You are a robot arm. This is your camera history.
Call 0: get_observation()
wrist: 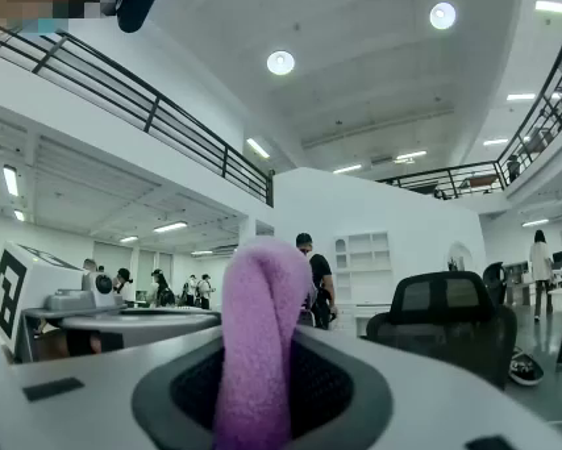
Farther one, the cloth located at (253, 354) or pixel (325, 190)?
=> Pixel (325, 190)
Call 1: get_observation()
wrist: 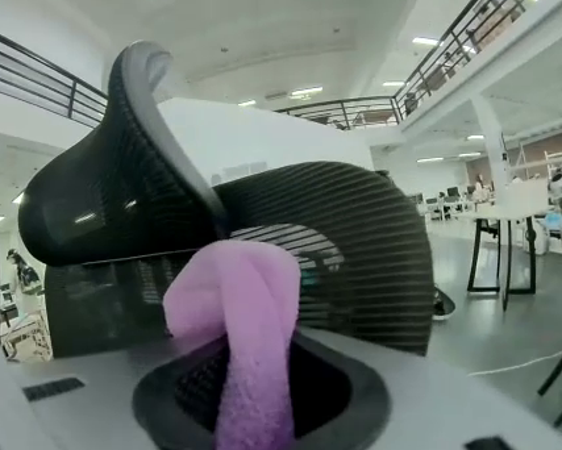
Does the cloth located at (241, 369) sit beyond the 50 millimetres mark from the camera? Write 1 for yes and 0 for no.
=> 1
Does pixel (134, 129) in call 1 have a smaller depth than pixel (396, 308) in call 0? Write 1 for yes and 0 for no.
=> 1
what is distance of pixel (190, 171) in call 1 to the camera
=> Roughly 72 millimetres
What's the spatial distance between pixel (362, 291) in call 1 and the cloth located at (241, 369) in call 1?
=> Roughly 61 millimetres
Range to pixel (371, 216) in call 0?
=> Roughly 3283 millimetres
